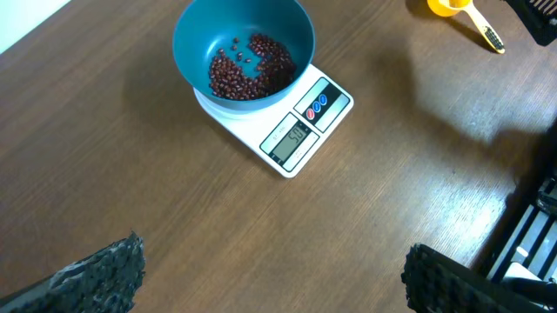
forward gap from the jaw tips along the gripper's pointing direction to the bowl at (218, 21):
14.1 inches.
the scale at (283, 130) depth value:
15.4 inches.
the bowl at (218, 21) lateral displacement relative to the gripper:
3.3 inches to the left.
the scale offset left or right of the fingertips:
0.2 inches to the right.
